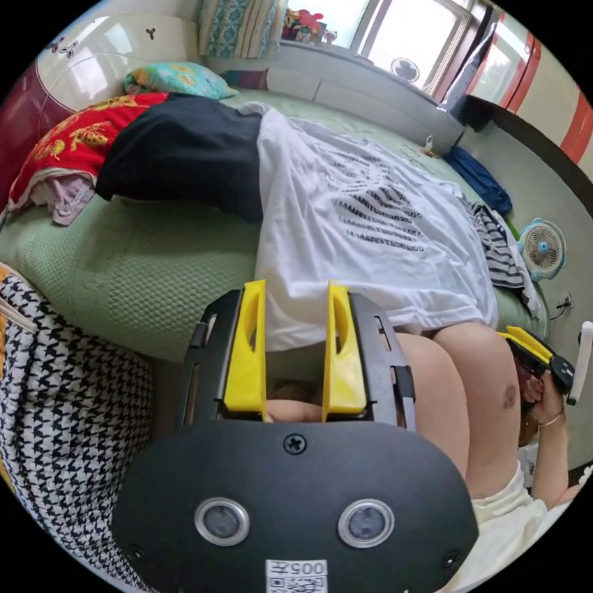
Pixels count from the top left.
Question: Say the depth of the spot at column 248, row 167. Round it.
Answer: roughly 0.21 m

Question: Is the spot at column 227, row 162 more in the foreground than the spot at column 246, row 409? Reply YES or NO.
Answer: NO

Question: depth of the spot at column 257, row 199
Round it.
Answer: roughly 0.24 m

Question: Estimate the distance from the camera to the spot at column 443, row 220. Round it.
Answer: roughly 0.41 m

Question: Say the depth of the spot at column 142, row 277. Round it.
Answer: roughly 0.20 m

